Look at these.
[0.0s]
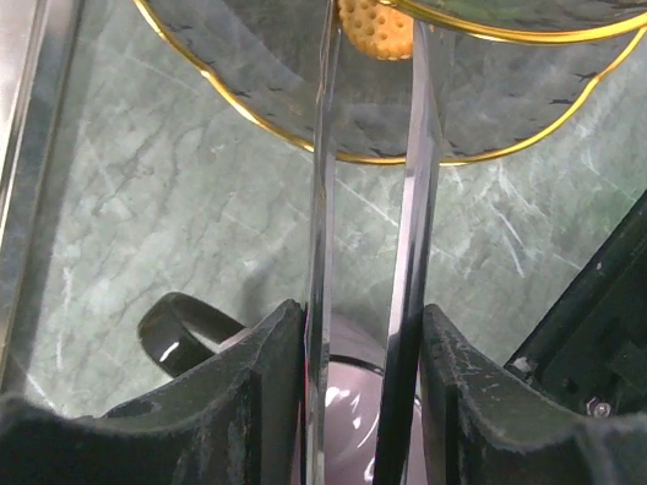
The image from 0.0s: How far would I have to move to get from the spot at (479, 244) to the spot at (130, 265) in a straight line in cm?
16.5 centimetres
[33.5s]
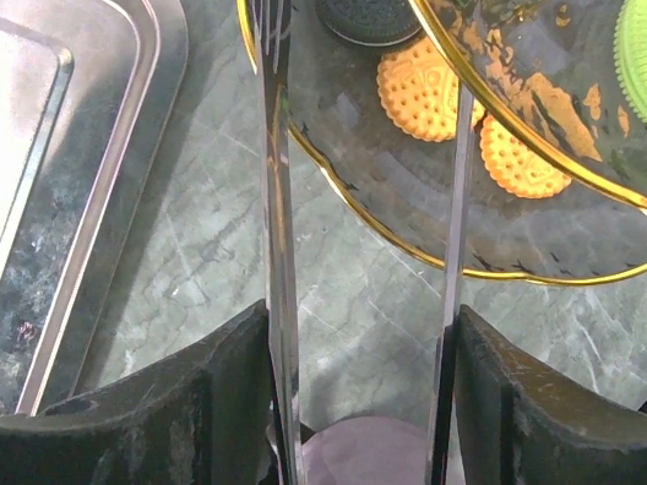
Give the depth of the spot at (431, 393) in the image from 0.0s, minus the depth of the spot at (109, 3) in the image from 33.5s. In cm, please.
-10.5 centimetres
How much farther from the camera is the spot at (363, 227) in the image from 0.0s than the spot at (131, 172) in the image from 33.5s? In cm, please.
3.7 centimetres
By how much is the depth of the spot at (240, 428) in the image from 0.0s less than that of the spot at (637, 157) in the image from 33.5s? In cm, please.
3.0 centimetres
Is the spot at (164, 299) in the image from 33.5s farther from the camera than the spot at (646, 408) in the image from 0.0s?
no
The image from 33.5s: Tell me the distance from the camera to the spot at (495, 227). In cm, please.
23.0 centimetres
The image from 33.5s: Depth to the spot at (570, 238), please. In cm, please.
23.3 centimetres
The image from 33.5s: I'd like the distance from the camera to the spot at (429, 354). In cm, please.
23.6 centimetres
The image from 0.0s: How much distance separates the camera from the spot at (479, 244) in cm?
25.9 centimetres
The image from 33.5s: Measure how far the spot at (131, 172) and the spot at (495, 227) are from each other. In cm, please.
15.4 centimetres
